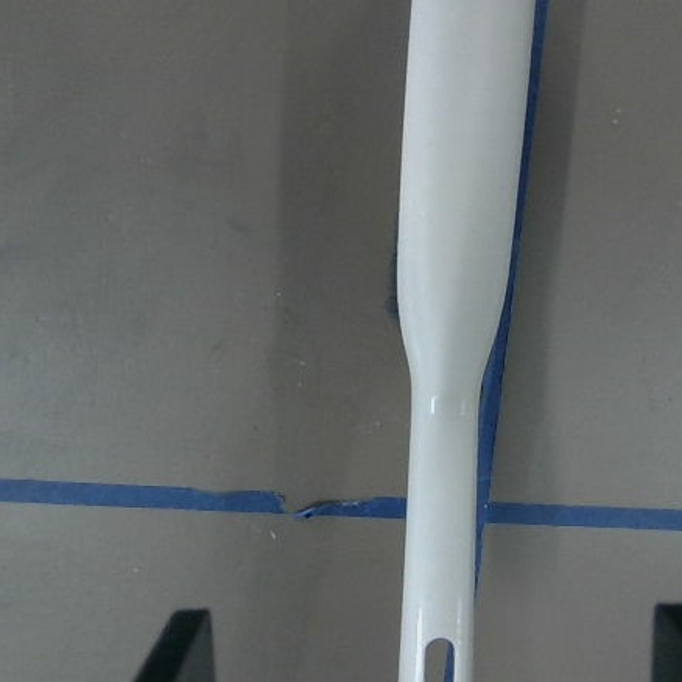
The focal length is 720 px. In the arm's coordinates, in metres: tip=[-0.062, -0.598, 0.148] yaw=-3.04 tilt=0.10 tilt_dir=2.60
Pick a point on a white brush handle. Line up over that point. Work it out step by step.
White brush handle: at (471, 33)
Spot straight below the gripper: (376, 447)
Error right in the image ≈ 0.027 m
Error up in the image ≈ 0.149 m
Image right, in the arm's axes = (cos(yaw), sin(yaw)) = (cos(-3.04), sin(-3.04)) = (-0.995, -0.101)
Image up, in the arm's axes = (-sin(yaw), cos(yaw)) = (0.101, -0.995)
Move = error right × image right + error up × image up = 0.027 × (-0.995, -0.101) + 0.149 × (0.101, -0.995) = (-0.012, -0.151) m
Target = tip + move = (-0.062, -0.598) + (-0.012, -0.151) = (-0.074, -0.749) m
Distance to move = √((-0.012)² + (-0.151)²) = 0.151 m
Lined up before moving (within 0.02 m)? 0.151 ≥ 0.02, so no
